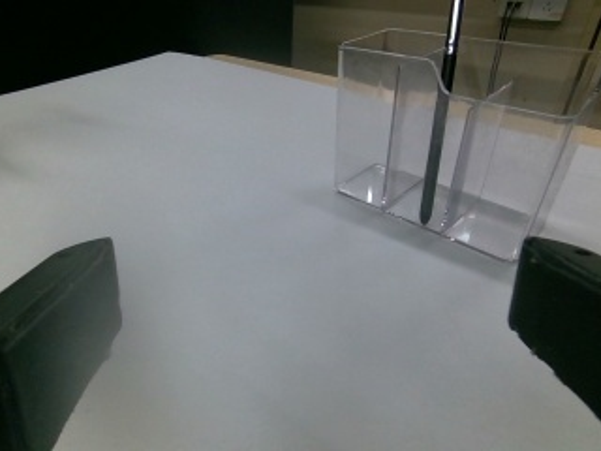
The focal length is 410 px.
Is the distance from the camera to pixel 513,241 smaller than the distance from the camera to pixel 472,329?
Nope.
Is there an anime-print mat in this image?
Nope.
